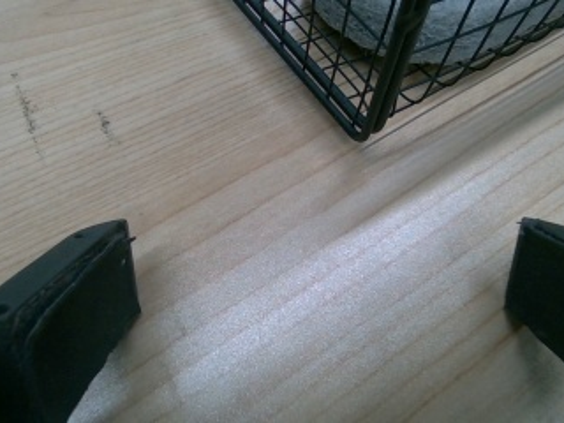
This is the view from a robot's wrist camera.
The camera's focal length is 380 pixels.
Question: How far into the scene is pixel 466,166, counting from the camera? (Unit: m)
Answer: 0.115 m

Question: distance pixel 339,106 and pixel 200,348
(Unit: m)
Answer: 0.079 m

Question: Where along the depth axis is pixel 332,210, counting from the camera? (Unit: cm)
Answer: 10.8 cm

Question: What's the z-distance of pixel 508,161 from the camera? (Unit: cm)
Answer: 11.6 cm

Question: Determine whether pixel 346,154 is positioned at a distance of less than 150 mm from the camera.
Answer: yes

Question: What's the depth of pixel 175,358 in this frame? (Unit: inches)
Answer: 3.6 in

